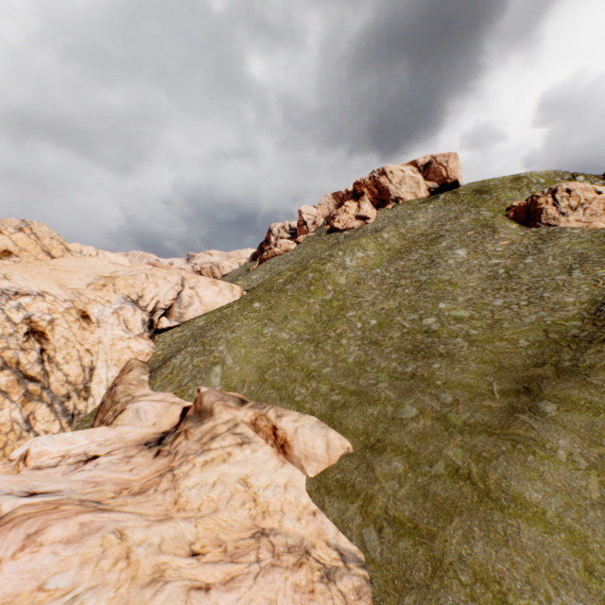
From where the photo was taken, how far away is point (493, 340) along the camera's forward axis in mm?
22344

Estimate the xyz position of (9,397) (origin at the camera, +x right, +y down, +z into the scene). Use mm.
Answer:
(-21067, 6841, 21781)

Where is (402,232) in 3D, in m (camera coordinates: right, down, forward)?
(18.91, -13.35, 57.34)

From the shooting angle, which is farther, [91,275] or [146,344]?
[91,275]

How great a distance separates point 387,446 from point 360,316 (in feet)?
63.3

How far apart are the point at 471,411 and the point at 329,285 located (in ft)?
86.5

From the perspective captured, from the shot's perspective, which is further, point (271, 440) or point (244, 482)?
point (271, 440)

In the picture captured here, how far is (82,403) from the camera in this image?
27.3 m

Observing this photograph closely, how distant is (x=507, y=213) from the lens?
167 feet

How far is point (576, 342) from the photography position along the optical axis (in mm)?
18469

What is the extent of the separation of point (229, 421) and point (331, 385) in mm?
8671

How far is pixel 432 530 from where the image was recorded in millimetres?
10852

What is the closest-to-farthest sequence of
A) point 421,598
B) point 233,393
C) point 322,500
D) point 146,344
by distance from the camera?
point 421,598
point 322,500
point 233,393
point 146,344

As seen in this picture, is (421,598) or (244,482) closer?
(421,598)

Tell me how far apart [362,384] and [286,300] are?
1817cm

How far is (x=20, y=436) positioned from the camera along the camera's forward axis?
2152cm

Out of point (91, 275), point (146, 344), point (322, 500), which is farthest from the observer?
point (91, 275)

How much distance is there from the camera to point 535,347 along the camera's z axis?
787 inches

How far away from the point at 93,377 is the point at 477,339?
111ft

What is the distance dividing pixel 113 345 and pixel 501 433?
33.4 meters

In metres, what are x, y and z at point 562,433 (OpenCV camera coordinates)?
(11.31, 5.69, 13.14)

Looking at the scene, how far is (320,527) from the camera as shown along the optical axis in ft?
39.1

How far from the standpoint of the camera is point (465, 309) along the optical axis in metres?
28.5
